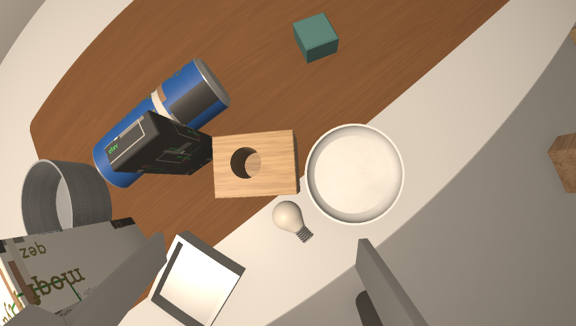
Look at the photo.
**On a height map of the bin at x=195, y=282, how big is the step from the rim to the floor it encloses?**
0.7 inches

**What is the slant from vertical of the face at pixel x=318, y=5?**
90°

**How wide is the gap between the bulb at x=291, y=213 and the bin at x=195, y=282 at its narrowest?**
2.1 inches

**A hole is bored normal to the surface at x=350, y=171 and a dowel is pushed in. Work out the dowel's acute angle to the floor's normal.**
0°

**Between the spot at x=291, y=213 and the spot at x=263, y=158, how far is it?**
2.1 inches

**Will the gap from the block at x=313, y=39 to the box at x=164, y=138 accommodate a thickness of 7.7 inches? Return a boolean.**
false

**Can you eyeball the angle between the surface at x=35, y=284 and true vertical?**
0°

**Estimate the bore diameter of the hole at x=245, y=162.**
0.9 inches

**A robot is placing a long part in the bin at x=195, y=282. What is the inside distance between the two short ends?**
3.0 inches

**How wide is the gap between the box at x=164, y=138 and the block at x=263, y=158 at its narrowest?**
0.3 inches

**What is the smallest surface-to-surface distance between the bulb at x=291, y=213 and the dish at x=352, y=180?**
0.5 inches

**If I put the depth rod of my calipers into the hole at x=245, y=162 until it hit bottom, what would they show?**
1.7 inches

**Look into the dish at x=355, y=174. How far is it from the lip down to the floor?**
0.6 inches

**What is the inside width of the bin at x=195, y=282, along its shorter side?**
2.3 inches

